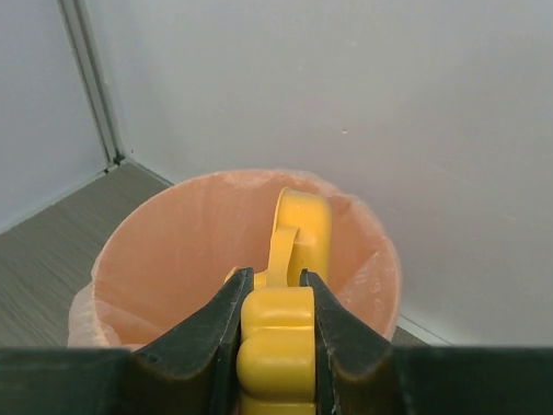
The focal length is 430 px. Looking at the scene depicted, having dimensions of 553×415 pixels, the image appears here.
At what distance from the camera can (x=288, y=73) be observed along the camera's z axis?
0.508 m

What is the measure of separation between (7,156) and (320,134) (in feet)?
1.742

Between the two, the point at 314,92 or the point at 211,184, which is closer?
the point at 211,184

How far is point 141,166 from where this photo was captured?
0.825 m

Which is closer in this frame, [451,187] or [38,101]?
[451,187]

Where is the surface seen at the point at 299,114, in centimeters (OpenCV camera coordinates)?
(2.8, -11.3, 52.9)

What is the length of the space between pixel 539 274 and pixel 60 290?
60.8cm

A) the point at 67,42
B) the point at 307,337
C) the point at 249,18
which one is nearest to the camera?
the point at 307,337

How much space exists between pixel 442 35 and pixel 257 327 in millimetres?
363

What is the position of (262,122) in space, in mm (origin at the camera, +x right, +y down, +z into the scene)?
(-19, -113, 576)

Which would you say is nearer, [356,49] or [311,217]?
[311,217]

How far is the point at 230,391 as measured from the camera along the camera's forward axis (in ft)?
0.291

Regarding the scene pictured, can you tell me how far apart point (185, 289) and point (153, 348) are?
34.2cm

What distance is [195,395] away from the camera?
0.061 meters

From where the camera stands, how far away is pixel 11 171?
2.396 ft

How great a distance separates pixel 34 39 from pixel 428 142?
0.604 m

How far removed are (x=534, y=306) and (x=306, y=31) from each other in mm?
387

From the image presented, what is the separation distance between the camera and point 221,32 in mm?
539

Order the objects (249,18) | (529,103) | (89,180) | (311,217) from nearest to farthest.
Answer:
(311,217) < (529,103) < (249,18) < (89,180)

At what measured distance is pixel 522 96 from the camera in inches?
14.34

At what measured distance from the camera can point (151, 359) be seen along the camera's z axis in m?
0.072

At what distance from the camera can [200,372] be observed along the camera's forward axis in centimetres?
6.4

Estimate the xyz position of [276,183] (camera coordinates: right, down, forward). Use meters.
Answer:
(0.000, -0.023, 0.413)
